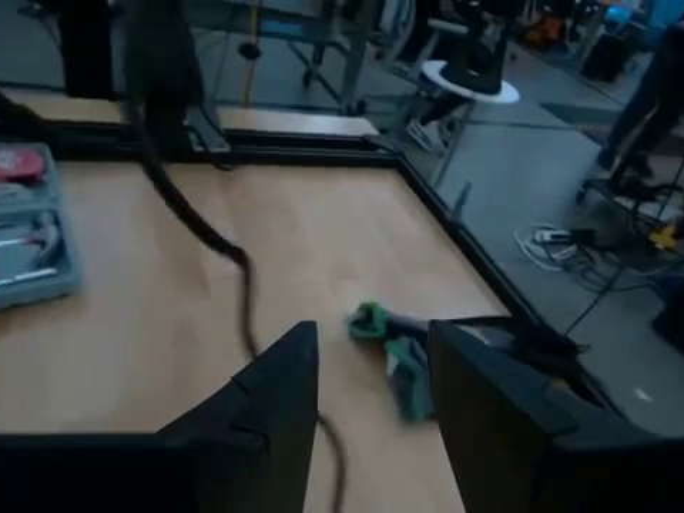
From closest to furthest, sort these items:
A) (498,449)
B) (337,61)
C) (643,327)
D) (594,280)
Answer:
1. (498,449)
2. (643,327)
3. (594,280)
4. (337,61)

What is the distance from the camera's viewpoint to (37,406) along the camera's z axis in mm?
339

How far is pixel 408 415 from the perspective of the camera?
40.5 cm

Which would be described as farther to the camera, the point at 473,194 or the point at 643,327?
the point at 473,194

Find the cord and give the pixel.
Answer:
(242, 265)

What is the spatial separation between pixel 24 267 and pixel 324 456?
316mm

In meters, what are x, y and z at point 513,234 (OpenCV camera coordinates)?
(0.885, -0.114, 2.411)

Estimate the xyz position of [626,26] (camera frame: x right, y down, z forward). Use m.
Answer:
(2.919, -2.366, 4.805)

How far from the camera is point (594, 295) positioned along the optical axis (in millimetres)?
2160

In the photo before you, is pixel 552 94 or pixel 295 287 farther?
pixel 552 94

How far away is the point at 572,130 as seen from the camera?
3.987 meters

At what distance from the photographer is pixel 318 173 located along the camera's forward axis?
0.714 metres

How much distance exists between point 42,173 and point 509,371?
58.7cm

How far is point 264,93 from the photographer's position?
298.8cm

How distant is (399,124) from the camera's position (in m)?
2.912

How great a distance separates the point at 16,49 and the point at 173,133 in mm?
2749

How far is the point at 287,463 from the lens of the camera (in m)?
0.069

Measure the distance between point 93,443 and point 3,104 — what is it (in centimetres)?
64.1
